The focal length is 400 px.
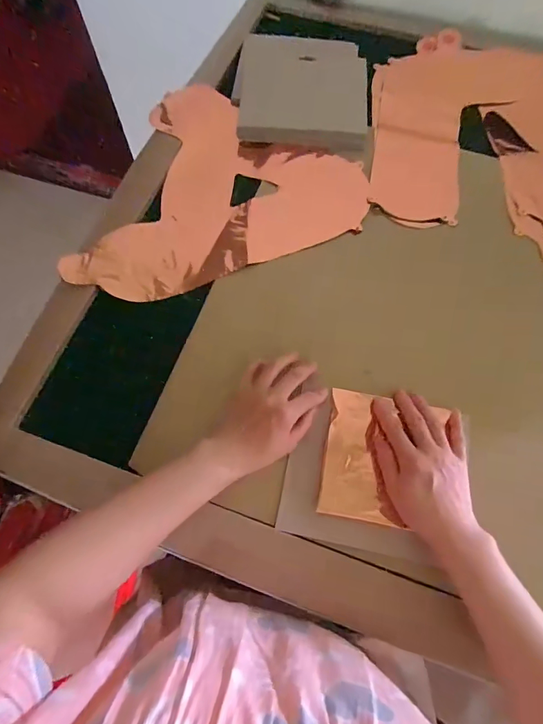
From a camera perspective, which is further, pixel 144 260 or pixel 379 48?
pixel 379 48

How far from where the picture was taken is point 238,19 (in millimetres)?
720

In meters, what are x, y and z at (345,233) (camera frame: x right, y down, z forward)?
(0.101, -0.178, 0.556)

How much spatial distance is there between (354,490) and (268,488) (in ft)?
0.298

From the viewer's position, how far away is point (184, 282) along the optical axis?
1.718 feet

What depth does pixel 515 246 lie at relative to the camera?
0.548 m

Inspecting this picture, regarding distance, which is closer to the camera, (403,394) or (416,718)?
(416,718)

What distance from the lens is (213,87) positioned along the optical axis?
0.663 meters

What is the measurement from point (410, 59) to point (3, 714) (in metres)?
0.942

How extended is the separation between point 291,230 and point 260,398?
0.845 ft

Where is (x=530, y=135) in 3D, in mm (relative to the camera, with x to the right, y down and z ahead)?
(409, -358, 635)

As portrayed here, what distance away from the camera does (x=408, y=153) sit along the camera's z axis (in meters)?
0.612

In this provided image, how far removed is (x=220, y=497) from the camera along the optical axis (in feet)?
1.365

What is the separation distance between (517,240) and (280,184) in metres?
0.334

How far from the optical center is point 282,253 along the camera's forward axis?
538mm

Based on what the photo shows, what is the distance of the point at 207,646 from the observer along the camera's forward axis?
0.985 ft

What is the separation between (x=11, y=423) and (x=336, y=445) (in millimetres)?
363

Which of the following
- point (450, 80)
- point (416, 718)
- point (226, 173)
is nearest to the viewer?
point (416, 718)

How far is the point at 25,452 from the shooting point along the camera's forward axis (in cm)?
46.0

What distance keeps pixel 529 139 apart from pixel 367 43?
0.330 metres

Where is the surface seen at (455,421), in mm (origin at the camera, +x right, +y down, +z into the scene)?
(204, 65, 447)

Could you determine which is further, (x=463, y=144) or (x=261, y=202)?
(x=463, y=144)

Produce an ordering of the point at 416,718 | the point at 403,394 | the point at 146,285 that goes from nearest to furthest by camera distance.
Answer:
the point at 416,718
the point at 403,394
the point at 146,285
